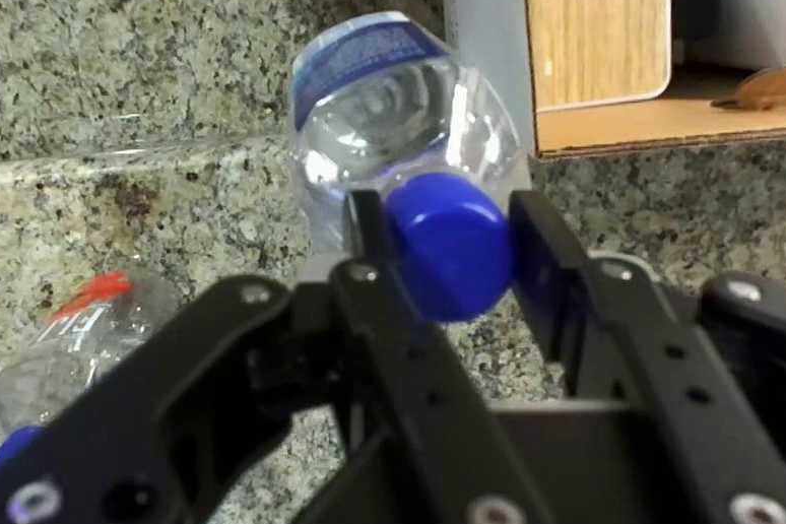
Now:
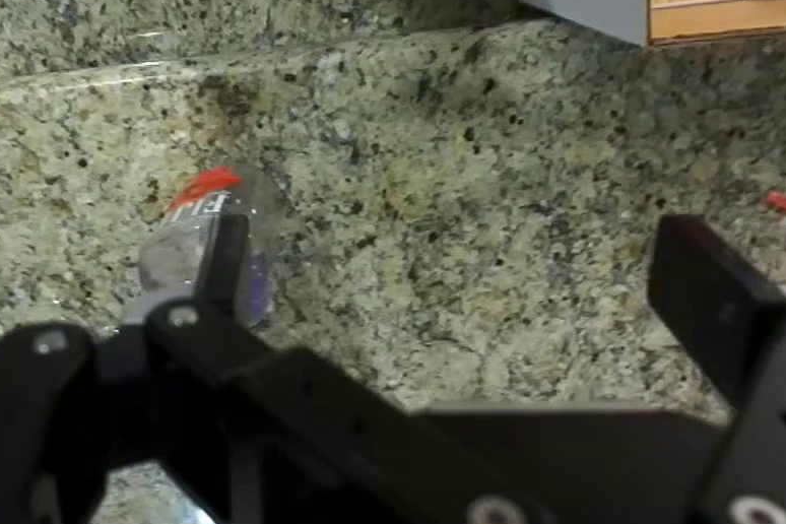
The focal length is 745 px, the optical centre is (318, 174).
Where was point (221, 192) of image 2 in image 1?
[102, 304]
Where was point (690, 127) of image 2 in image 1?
[618, 229]
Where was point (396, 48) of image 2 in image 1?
hidden
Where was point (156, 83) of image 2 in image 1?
[50, 182]
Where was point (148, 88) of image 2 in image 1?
[42, 187]
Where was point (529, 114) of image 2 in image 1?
hidden
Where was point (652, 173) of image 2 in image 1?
hidden
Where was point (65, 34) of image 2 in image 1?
out of view
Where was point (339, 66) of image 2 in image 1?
[244, 164]
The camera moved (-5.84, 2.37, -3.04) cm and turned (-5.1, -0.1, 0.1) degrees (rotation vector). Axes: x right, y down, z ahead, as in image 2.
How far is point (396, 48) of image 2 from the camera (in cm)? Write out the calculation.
Match in image 1: hidden, so can't triangulate
Estimated depth ≈ 48.4 cm
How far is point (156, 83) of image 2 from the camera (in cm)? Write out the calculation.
Match in image 1: (50, 182)
Lens distortion: small
With the camera's turn undone = (50, 182) rotated by (5.1, 0.1, -0.1) degrees = (51, 116)
Shift in x = 51 − 156 = -105 px
Pixels from centre = 51 − 318 = -267 px
Depth = (focal length × move right − pixels from centre × move ahead) / shift = (745 × (-5.84) − (-267) × (-3.04)) / (-105) = (-4350.8 − 811.68) / (-105) = -5162.48 / (-105) = 49.2 cm
